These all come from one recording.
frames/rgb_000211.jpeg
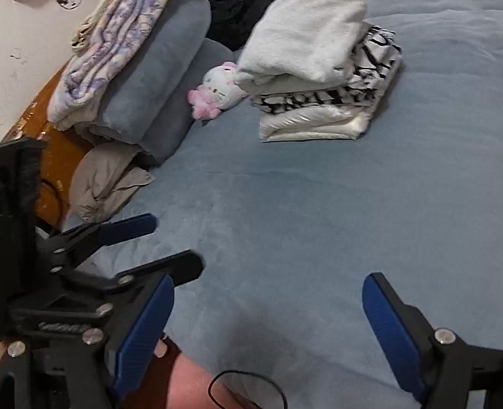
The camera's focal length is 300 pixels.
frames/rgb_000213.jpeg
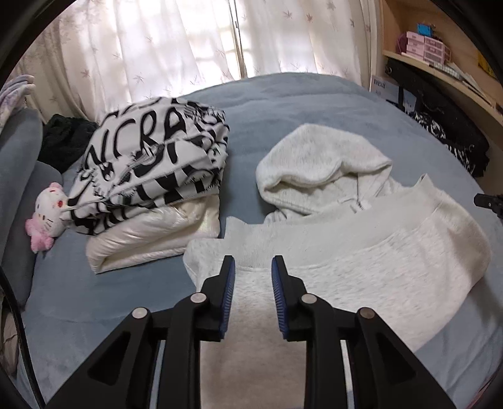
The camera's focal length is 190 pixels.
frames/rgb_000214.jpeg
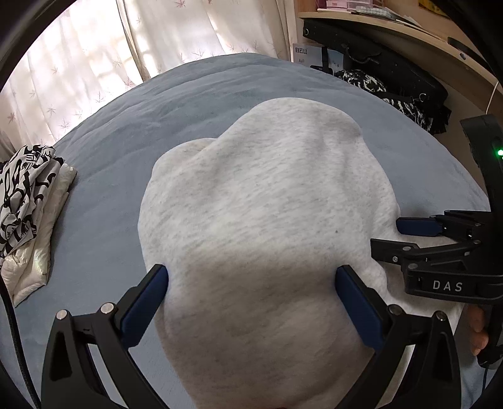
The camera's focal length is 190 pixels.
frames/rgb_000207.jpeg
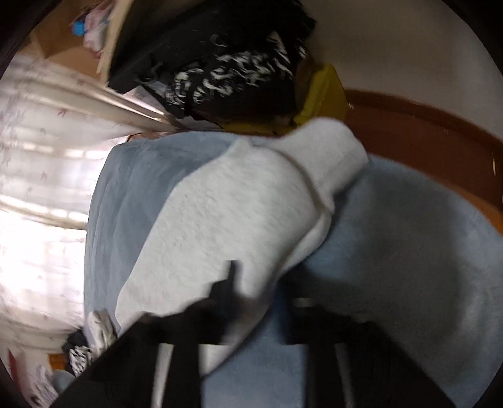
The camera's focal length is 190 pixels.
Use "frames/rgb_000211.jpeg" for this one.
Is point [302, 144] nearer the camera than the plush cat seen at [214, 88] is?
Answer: yep
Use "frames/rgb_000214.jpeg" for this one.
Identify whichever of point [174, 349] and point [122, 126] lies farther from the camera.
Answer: The more distant is point [122, 126].
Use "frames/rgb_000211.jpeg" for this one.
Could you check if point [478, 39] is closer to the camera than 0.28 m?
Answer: nope
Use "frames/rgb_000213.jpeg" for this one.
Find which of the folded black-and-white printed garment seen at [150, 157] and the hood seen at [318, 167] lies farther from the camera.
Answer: The hood sits farther back.
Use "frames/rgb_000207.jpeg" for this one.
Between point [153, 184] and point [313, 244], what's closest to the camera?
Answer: Point [313, 244] sits closer.
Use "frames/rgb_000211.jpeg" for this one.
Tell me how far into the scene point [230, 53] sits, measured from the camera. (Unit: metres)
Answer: It's about 1.140 m away.
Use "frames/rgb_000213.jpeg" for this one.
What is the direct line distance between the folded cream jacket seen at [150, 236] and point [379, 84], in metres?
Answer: Around 1.469 m.
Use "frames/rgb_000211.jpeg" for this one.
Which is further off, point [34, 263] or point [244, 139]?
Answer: Point [244, 139], it's more distant.
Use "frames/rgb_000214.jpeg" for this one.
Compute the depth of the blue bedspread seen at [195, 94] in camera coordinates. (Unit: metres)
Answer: Looks like 0.365 m.
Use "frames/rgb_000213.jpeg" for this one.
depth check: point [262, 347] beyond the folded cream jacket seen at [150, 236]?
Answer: nope
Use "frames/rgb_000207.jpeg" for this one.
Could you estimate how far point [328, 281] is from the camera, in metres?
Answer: Depth: 0.106 m.
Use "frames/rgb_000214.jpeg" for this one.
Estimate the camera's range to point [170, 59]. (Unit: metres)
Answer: Maybe 0.718 m.
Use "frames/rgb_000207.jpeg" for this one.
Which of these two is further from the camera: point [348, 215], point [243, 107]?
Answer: point [243, 107]
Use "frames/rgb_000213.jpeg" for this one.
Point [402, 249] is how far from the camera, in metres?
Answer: Its depth is about 0.201 m.
